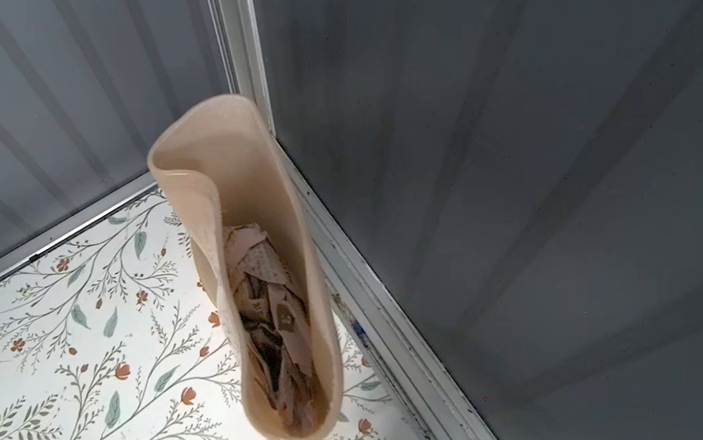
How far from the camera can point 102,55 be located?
393 millimetres

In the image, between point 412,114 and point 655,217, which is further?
point 412,114

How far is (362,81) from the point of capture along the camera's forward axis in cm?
31.8

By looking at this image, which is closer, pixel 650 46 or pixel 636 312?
pixel 650 46

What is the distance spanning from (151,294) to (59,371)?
0.119 metres

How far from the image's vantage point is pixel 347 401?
1.381ft

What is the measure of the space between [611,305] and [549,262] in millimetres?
31

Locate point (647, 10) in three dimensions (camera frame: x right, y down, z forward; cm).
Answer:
(8.3, -5.7, 15.4)

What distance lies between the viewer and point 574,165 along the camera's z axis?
0.679ft

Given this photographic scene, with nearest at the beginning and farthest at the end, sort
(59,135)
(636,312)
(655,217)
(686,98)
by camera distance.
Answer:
1. (686,98)
2. (655,217)
3. (636,312)
4. (59,135)

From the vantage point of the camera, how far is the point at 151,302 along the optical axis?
0.450 m

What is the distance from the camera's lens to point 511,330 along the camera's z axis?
1.037ft

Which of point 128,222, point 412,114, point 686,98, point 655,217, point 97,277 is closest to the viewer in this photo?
point 686,98

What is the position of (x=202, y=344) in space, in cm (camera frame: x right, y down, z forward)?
(-15.4, 11.9, 43.3)

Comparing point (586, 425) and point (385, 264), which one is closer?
point (586, 425)

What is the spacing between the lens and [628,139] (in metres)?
0.181

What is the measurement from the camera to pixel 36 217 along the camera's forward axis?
472 mm

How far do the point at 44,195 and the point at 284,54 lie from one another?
31.9cm

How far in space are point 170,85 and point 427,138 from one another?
0.324 metres

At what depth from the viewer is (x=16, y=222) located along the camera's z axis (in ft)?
1.495

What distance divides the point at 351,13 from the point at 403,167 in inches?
4.02

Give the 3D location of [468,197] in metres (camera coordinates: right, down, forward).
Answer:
(0.064, -0.012, 0.280)

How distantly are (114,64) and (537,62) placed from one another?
386mm
